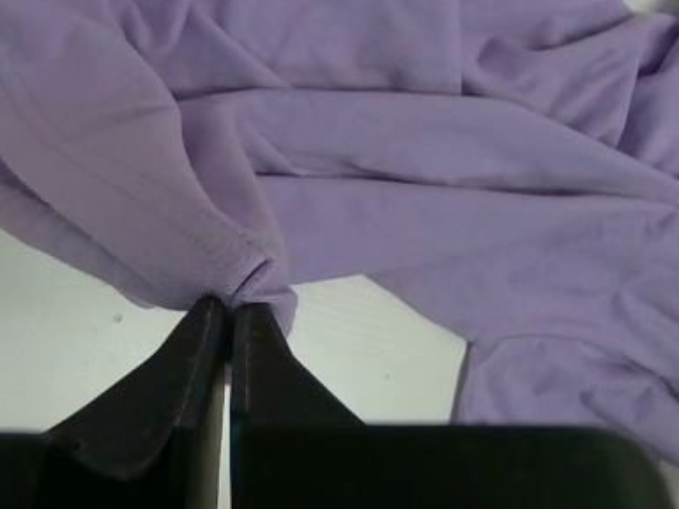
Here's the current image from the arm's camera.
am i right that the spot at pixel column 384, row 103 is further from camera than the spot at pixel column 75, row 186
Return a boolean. True
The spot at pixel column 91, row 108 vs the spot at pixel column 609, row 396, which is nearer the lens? The spot at pixel column 91, row 108
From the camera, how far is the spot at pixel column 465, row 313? Around 15.7 inches
